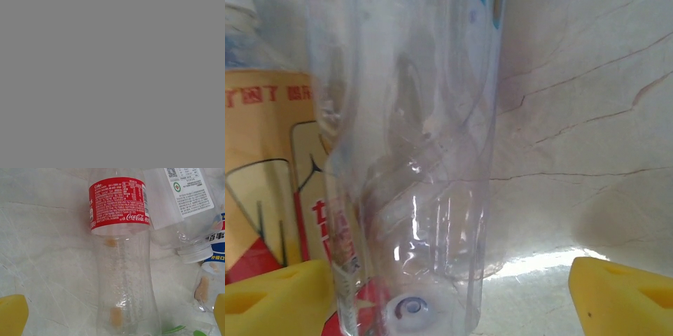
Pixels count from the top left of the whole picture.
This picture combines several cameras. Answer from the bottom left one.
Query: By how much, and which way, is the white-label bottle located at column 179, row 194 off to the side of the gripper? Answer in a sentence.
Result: The left/right displacement of the white-label bottle located at column 179, row 194 relative to the tool tip is 6.9 cm to the right.
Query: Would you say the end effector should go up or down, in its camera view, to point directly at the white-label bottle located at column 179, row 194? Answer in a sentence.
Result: To line up on the white-label bottle located at column 179, row 194, the camera view shows the gripper should go up.
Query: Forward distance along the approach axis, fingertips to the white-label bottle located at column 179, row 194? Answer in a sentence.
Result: Along the tool axis, the white-label bottle located at column 179, row 194 sits beyond the tool tip by 14.5 cm.
